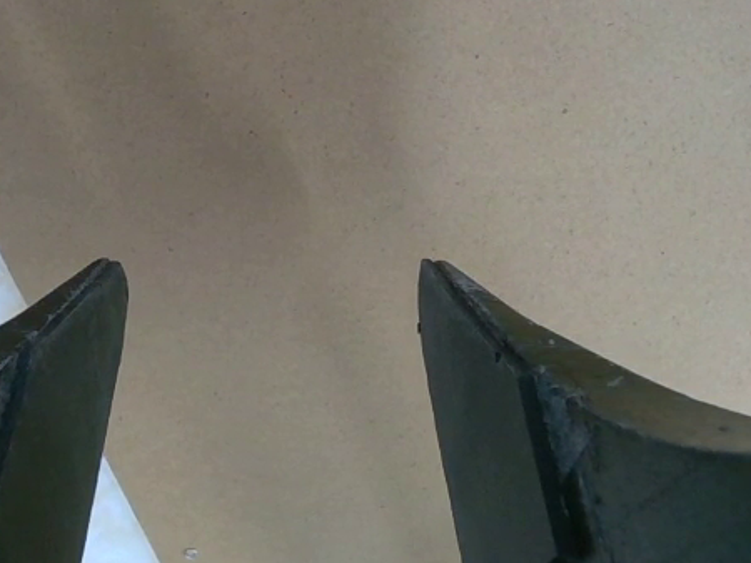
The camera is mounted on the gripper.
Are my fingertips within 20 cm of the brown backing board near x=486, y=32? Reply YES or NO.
YES
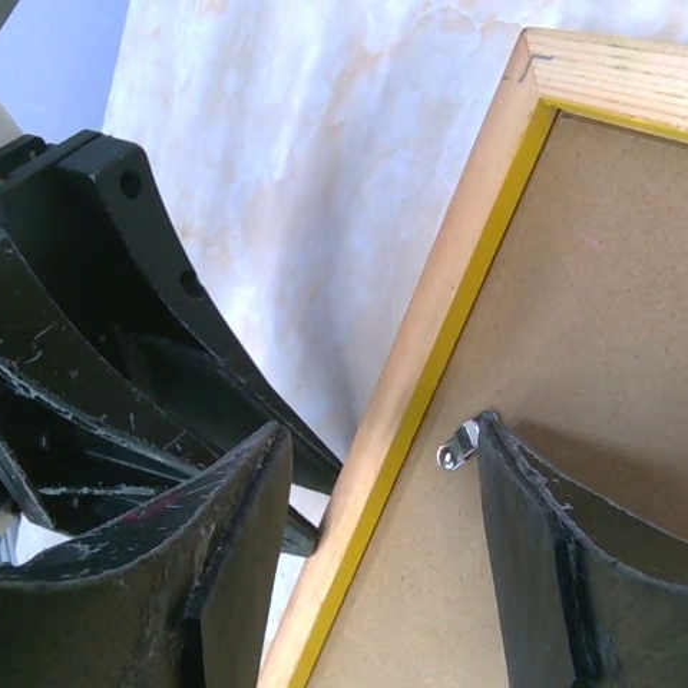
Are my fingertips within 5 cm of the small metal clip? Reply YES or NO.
YES
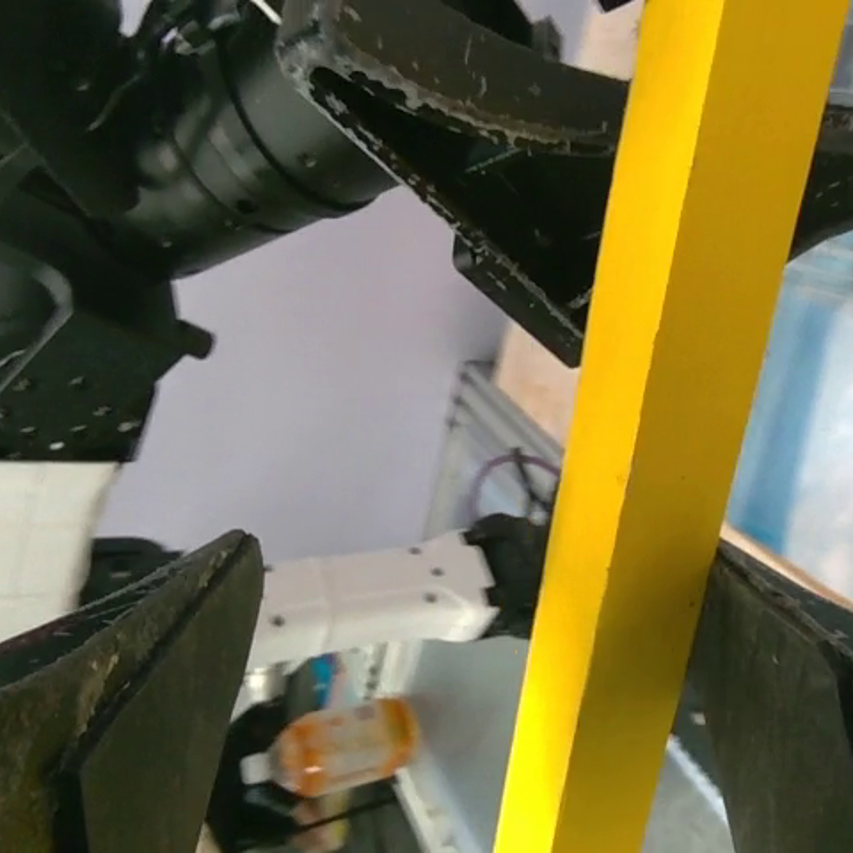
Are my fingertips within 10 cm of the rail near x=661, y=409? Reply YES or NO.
YES
